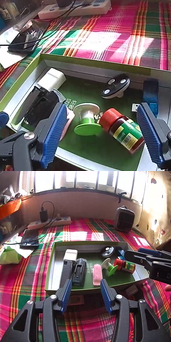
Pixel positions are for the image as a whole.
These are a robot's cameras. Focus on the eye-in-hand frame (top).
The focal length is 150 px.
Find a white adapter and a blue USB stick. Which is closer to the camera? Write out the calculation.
White adapter: at (52, 80), depth: about 23.4 cm
Blue USB stick: at (151, 93), depth: about 18.9 cm
Comparison: 18.9 < 23.4
Closer to the camera: blue USB stick
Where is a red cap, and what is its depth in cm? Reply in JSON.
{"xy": [110, 119], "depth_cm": 16.2}
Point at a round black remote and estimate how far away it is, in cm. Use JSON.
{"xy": [115, 86], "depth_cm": 20.4}
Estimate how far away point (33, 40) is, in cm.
36.3
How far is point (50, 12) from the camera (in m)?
0.471
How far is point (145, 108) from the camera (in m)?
0.106
